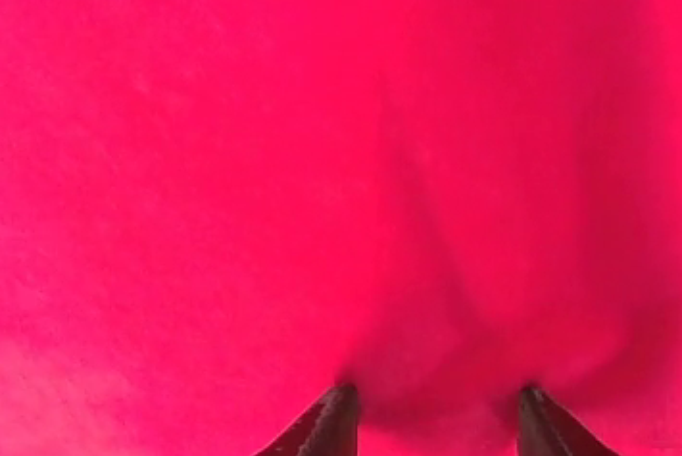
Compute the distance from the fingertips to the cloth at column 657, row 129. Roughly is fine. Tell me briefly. My estimate: 67 mm.
